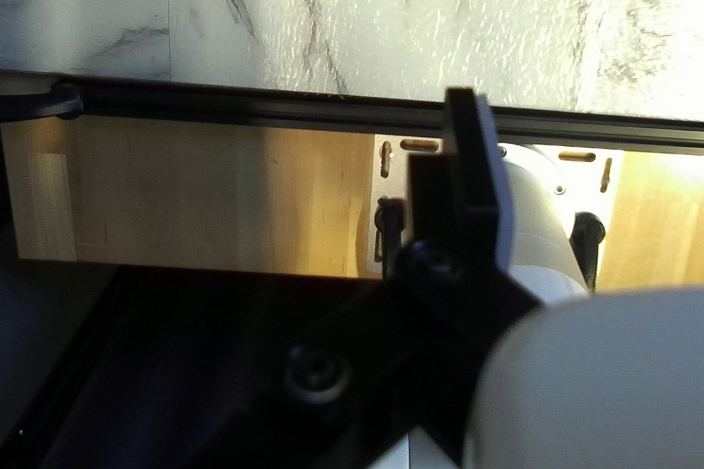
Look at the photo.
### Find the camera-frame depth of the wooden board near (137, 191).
~0.595 m

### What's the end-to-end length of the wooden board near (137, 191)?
~0.281 m

